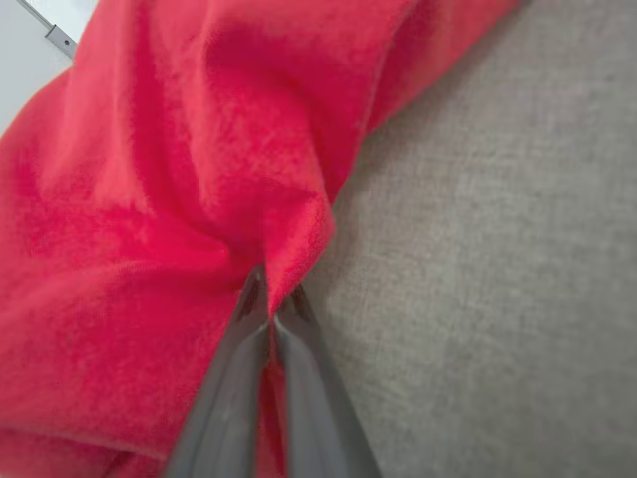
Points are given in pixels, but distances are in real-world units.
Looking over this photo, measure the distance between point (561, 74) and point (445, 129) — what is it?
2.6 centimetres

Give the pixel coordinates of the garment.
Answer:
(125, 220)

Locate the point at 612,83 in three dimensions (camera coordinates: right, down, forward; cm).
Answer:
(6.2, -3.3, 7.4)

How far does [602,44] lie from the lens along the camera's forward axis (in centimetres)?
7.8

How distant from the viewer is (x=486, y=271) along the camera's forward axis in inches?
2.82

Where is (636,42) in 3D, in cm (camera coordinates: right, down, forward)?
(6.9, -4.2, 7.5)

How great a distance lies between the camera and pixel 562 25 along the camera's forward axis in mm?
85

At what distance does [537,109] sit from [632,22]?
27 mm

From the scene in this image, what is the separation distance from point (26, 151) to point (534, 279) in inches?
8.11

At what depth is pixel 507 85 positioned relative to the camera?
0.09 m

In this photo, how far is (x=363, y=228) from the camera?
0.319ft

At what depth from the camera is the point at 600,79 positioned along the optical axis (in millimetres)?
76

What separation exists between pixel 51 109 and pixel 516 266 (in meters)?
0.20

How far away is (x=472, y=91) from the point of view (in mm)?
93

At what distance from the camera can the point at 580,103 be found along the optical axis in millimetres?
75
